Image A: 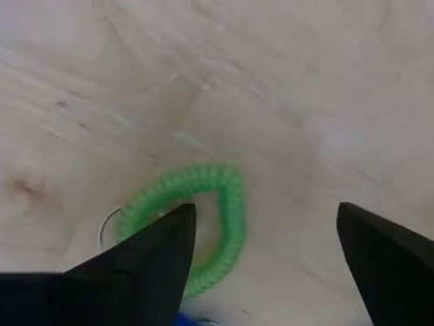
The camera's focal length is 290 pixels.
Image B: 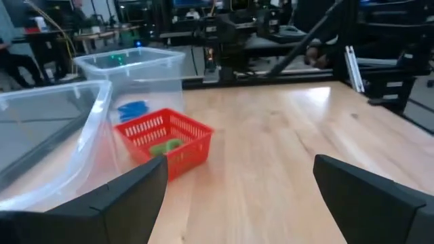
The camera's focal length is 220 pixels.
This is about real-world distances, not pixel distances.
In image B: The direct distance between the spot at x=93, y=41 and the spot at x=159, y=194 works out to four thousand one hundred forty-one millimetres.
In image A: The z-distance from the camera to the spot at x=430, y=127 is one hundred twenty millimetres.
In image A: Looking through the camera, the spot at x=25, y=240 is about one hundred eleven millimetres away.
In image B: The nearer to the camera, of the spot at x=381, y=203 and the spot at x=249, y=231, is the spot at x=381, y=203.
